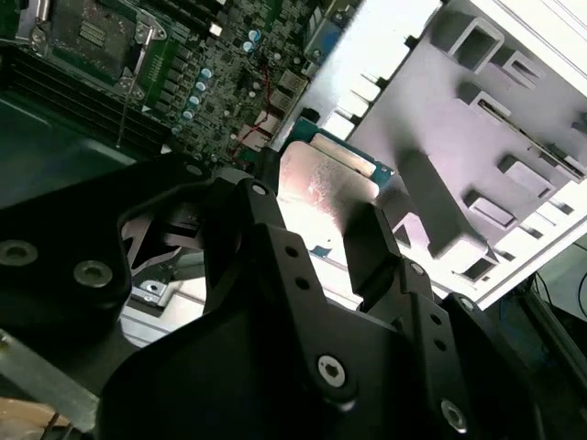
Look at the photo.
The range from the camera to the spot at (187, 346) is 6.5 centimeters.
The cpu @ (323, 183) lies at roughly 14.9 centimeters from the camera.
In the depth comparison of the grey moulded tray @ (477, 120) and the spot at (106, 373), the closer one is the spot at (106, 373).
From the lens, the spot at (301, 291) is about 7.8 centimeters away.
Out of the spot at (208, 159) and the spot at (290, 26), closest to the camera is the spot at (290, 26).
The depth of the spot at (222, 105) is 32.0 centimeters.
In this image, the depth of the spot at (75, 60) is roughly 29.9 centimeters.
